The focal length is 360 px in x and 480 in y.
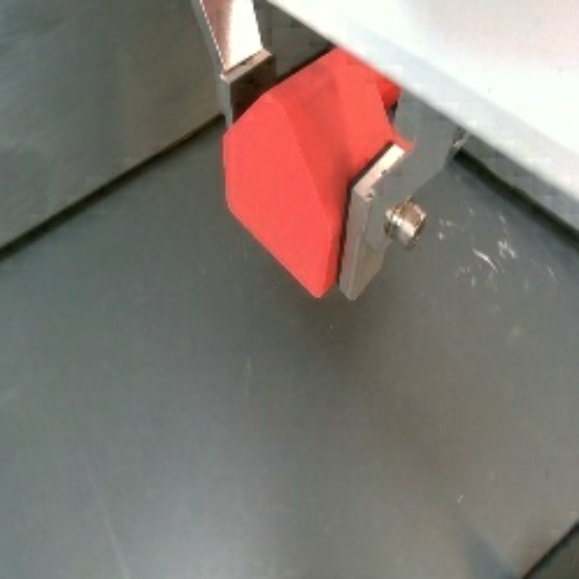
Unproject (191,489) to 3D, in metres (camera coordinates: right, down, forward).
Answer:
(-0.041, 0.063, 0.151)

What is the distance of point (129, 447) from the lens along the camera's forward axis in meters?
0.159

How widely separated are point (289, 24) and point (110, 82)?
13.5 cm

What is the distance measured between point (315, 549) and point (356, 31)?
0.134 metres

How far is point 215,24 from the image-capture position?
12.1 centimetres

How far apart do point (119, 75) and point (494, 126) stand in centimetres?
22.9

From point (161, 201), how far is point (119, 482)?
130 millimetres

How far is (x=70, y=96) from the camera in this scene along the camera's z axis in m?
0.213

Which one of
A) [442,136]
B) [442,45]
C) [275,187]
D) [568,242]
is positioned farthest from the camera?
[568,242]

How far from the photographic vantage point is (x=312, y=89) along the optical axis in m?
0.112

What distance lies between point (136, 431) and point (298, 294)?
0.308 feet

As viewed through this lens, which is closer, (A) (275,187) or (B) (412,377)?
(A) (275,187)

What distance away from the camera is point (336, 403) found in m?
0.167

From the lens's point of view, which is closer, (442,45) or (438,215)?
(442,45)

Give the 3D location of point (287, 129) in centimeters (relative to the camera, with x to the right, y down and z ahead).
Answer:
(-0.1, -3.6, 10.8)

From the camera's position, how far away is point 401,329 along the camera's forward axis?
185 mm

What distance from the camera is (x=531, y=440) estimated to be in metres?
0.159

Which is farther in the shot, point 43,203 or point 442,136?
point 43,203

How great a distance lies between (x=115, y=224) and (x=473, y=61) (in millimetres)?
211

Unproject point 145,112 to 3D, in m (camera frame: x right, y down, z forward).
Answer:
(-0.094, -0.086, 0.233)

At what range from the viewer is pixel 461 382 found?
6.75 inches

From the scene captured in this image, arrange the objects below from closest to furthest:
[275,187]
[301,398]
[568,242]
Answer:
[275,187] < [301,398] < [568,242]

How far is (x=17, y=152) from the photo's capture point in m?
0.203
